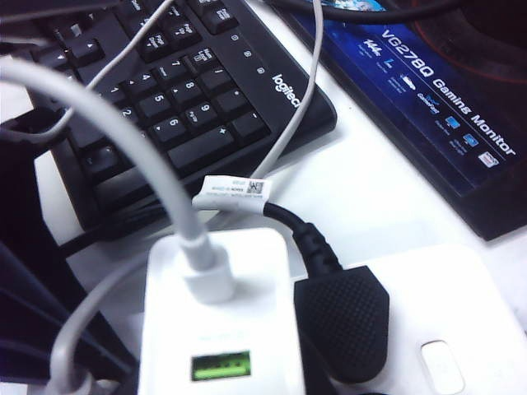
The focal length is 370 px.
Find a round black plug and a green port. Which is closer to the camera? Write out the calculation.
Round black plug: at (342, 322), depth ≈ 12.6 cm
Green port: at (220, 364), depth ≈ 8.1 cm
Comparison: 8.1 < 12.6
Answer: green port
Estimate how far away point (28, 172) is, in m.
0.129
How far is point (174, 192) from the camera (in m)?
0.071
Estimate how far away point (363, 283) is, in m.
0.130
